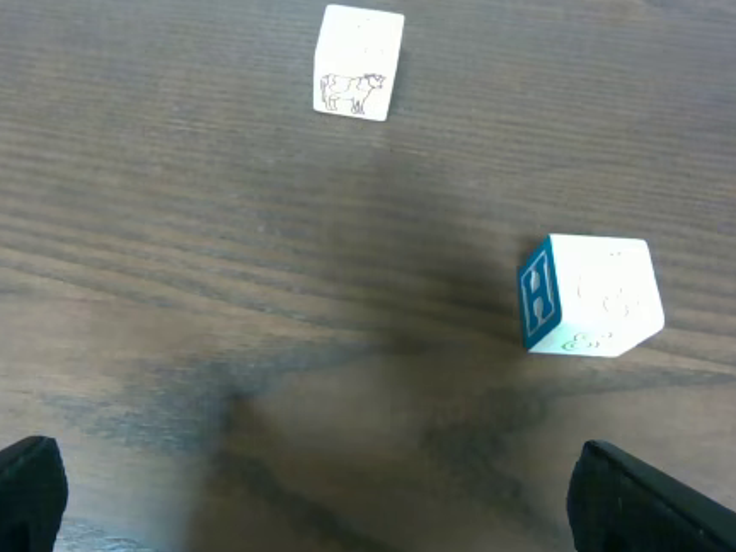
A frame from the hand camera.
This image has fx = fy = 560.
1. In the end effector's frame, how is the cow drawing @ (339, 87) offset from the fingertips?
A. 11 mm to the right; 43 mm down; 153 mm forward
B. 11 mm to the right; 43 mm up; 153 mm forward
B
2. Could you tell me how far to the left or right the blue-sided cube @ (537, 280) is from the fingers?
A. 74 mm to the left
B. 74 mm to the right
B
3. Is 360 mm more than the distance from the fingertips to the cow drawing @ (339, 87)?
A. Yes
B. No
A
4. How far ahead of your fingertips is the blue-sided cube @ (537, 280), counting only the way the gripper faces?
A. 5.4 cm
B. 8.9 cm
B
